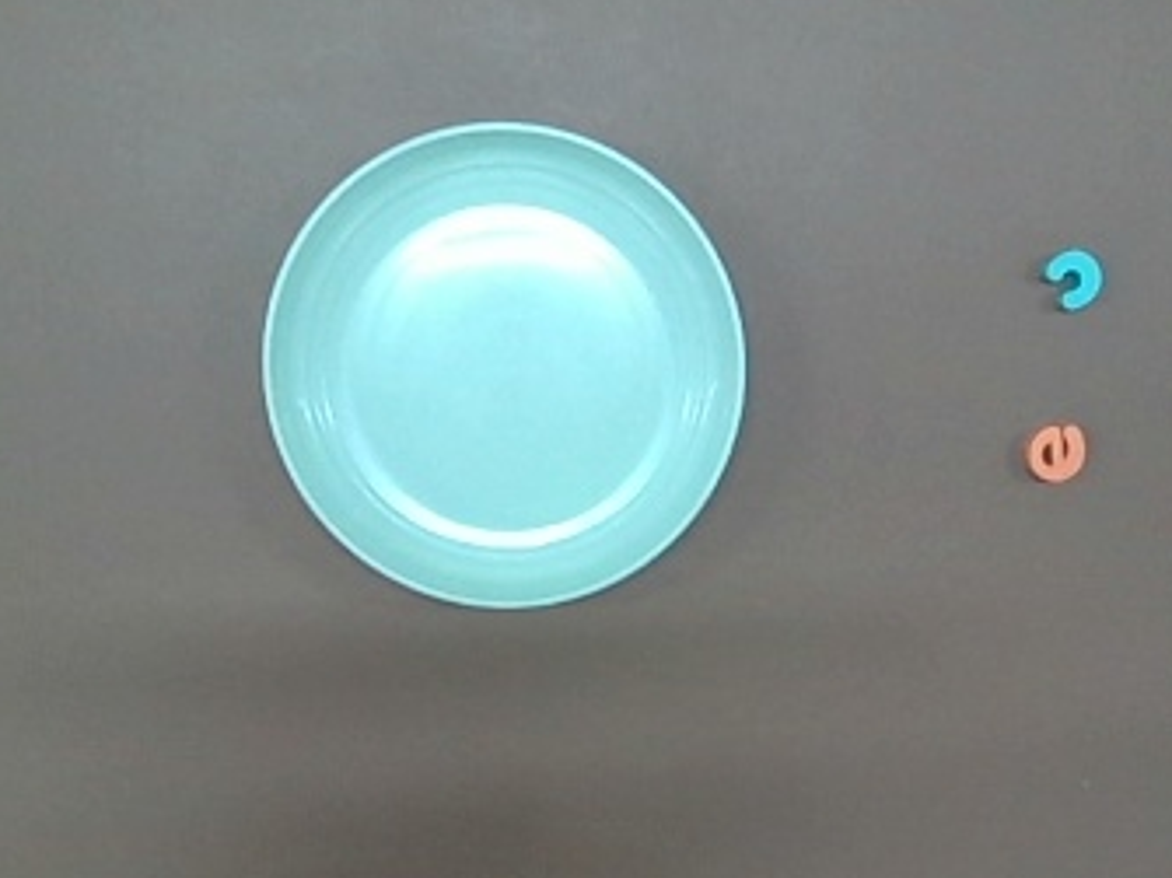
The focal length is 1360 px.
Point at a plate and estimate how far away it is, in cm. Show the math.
Position in the image: (502, 330)
Edge pixels: (503, 124), (503, 606)
Span in the image = 606 - 124 = 482 px
True span ≈ 19.8 cm
Depth = focal length · true span / span in the image = 1360 · 19.8 / 482 = 55.9 cm
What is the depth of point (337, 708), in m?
0.605
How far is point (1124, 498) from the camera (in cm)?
61.2
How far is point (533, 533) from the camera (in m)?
0.590
